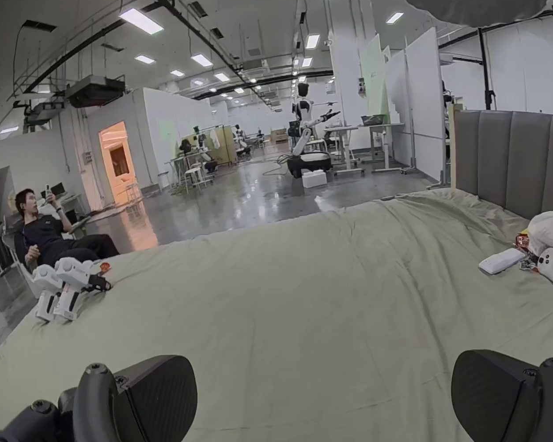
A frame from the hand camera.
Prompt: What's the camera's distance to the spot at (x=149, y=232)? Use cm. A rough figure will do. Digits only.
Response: 341

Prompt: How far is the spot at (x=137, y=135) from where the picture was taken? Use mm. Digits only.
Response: 6007

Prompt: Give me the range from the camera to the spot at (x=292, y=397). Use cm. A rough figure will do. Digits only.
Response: 30

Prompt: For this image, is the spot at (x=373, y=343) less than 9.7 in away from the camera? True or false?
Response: false

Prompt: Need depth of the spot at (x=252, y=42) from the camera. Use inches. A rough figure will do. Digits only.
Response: 249

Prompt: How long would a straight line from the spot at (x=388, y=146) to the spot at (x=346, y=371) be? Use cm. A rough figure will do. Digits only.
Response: 414

